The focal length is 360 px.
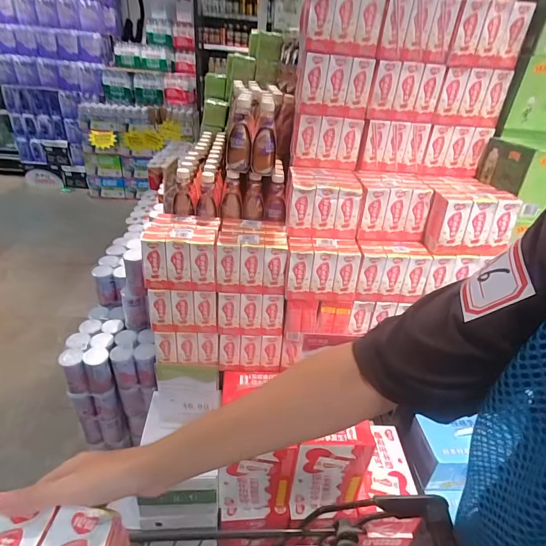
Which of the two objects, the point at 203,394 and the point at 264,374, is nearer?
the point at 203,394

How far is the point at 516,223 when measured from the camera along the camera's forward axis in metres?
0.834

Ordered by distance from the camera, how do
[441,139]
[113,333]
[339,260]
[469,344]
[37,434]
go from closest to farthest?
[469,344] < [339,260] < [441,139] < [113,333] < [37,434]

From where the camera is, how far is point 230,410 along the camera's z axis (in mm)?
369

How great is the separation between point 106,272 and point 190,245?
49.4cm

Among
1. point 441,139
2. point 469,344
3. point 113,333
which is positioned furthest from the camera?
point 113,333

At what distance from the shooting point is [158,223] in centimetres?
90.5

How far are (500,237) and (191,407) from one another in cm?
86.0

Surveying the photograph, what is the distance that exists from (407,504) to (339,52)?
2.860 feet

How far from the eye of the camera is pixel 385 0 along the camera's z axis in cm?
78.1

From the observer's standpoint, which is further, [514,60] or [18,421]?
[18,421]

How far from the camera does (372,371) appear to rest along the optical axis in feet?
1.181

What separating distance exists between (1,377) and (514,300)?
206.5 centimetres

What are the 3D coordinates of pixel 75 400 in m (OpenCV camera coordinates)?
(-0.581, 0.373, 1.066)

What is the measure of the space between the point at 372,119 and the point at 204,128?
0.733 meters

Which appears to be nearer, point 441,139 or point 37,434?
point 441,139

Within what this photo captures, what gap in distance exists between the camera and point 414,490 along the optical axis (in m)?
1.055

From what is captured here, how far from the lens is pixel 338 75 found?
33.68 inches

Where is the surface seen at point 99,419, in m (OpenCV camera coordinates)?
(-0.536, 0.454, 1.125)

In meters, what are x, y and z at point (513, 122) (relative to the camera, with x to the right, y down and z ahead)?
(0.596, -0.374, 0.900)

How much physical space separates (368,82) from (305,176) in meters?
0.262

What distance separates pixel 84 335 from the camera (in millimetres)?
1098

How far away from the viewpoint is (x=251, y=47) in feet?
4.360
